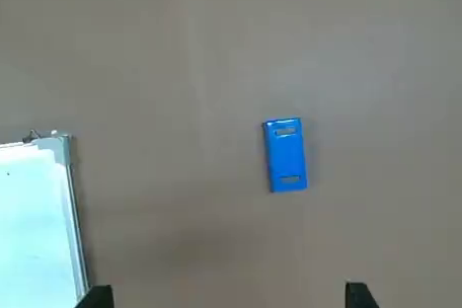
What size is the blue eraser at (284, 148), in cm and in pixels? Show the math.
Physical span ≈ 10.9 cm
Edges: (281, 118), (289, 191)
Span in pixels = sqrt((289 - 281)^2 + (191 - 118)^2) = 73 px
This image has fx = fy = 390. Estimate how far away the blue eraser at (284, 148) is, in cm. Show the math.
Depth = focal length * physical span / span in pixels = 390 * 10.9 / 73 = 58.2 cm
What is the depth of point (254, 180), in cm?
61.9
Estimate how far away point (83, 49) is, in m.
0.605
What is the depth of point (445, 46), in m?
0.612
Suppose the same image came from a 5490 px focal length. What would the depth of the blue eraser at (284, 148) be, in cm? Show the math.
Depth = focal length * physical span / span in pixels = 5490 * 10.9 / 73 = 819.7 cm
